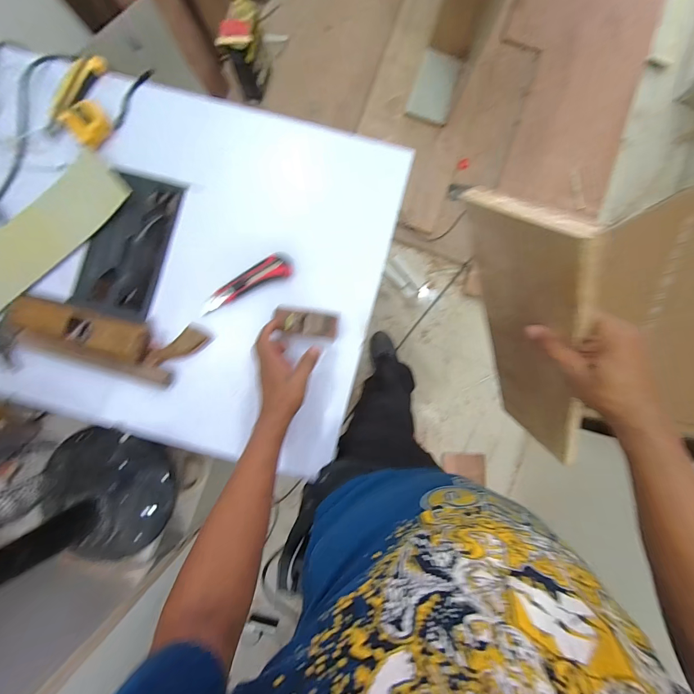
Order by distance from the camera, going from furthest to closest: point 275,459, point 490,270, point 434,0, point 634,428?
point 434,0, point 275,459, point 490,270, point 634,428

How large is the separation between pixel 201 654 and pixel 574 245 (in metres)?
0.44

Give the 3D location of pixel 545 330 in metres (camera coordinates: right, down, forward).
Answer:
(0.222, -0.018, 0.373)

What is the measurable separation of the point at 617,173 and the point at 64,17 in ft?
7.05

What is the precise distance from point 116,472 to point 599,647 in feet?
3.11

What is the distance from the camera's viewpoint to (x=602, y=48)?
1.42 m

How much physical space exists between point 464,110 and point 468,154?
185mm

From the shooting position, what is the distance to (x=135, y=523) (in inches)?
28.94

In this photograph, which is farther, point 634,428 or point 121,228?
point 121,228

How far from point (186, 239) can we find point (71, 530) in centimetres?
61.4

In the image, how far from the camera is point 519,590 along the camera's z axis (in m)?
0.23

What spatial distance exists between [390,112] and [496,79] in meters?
0.47

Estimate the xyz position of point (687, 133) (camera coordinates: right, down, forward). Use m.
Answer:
(1.420, -0.892, 1.388)

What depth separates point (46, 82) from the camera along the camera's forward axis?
60.6 cm

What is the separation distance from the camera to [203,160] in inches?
22.86

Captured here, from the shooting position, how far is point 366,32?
4.788 ft

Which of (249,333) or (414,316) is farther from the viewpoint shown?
(414,316)

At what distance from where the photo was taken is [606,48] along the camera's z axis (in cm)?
142.6

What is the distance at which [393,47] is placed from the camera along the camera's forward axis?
134.4cm

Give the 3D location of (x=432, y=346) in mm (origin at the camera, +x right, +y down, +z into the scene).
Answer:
(372, -1, 1446)

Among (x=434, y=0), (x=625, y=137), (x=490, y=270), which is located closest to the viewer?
(x=490, y=270)

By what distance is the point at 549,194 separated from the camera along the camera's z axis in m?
1.40

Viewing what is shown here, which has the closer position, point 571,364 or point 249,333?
point 571,364
